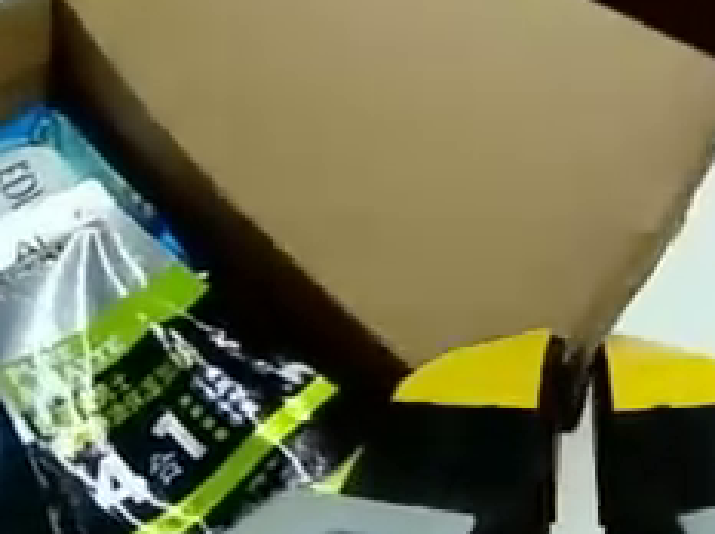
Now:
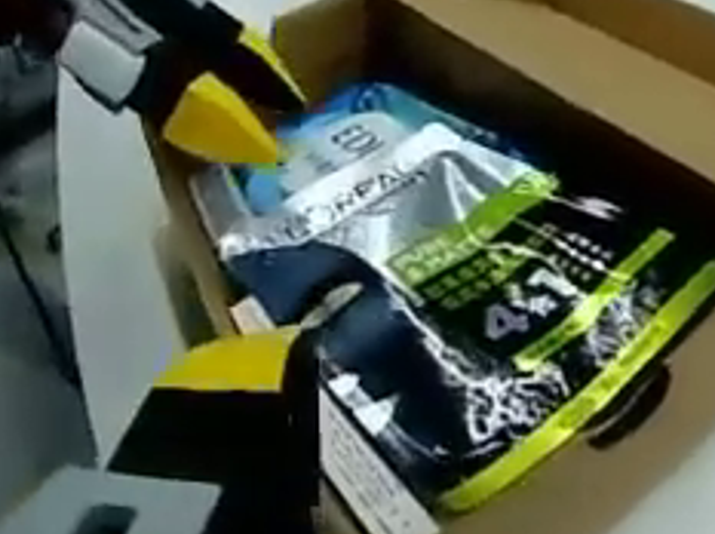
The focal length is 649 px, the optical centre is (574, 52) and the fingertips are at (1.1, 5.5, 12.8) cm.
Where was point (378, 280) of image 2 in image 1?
out of view
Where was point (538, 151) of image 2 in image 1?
[188, 241]
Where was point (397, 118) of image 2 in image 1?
[65, 160]
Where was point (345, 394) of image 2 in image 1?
out of view
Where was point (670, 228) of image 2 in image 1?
[329, 379]
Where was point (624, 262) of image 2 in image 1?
[270, 419]
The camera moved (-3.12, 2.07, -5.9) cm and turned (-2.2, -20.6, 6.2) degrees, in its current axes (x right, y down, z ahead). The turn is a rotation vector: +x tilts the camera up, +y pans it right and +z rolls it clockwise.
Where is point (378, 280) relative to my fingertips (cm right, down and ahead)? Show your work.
Match in image 1: out of view, so can't triangulate
Estimated depth ≈ 20.6 cm
Right of the camera ≈ -6.7 cm
Down from the camera ≈ 7.9 cm
From the fingertips = (right, down, depth) - fingertips = (-6.7, 7.9, 20.6) - (1.1, 5.5, 12.8) = (-7.8, 2.4, 7.8) cm
Between the fingers? no
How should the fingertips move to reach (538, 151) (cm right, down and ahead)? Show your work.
Match in image 1: (188, 241)
Lens distortion: too large to triangulate
Estimated depth ≈ 27.0 cm
Right of the camera = (x - centre x) · depth / focal length = (538 - 574) · 27.0 / 649 = -1.5 cm
Down from the camera = (y - centre y) · depth / focal length = (151 - 52) · 27.0 / 649 = 4.1 cm
From the fingertips = (right, down, depth) - fingertips = (-1.5, 4.1, 27.0) - (1.1, 5.5, 12.8) = (-2.6, -1.4, 14.2) cm
Between the fingers? no
